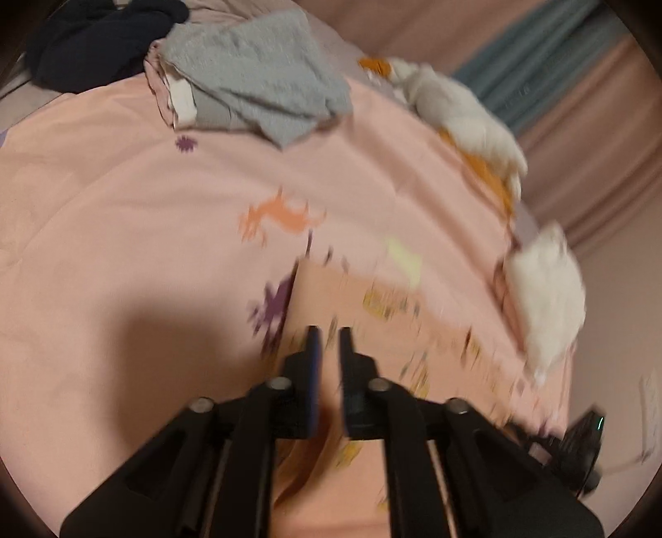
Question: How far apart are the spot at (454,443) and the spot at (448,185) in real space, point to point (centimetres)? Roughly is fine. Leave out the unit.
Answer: 41

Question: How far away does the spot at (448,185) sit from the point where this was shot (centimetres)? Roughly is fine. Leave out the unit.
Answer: 38

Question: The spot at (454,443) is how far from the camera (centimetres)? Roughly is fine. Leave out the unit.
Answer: 5

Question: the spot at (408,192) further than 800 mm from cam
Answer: no

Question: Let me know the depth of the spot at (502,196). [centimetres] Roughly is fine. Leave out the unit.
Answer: 44

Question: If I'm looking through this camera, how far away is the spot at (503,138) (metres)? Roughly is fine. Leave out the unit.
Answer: 0.45

